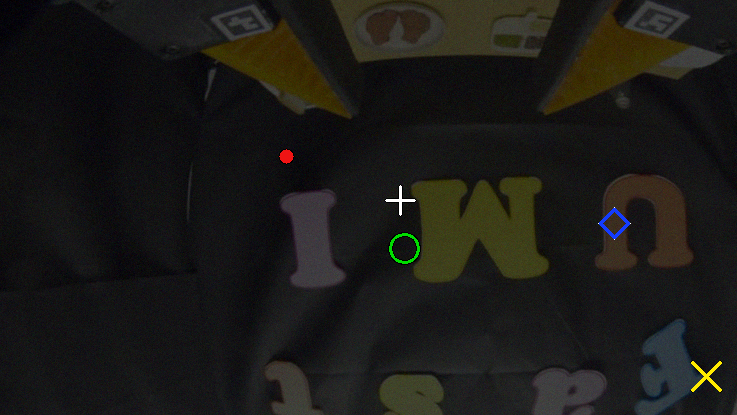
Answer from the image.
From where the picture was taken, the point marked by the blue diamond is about 75.5 cm away.
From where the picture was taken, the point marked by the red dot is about 105.1 cm away.
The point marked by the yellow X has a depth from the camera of 52.8 cm.
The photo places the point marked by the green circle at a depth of 94.5 cm.
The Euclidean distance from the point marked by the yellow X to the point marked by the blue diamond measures 64.8 cm.
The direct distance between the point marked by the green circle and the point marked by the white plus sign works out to 14.8 cm.
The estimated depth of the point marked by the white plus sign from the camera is 95.5 cm.
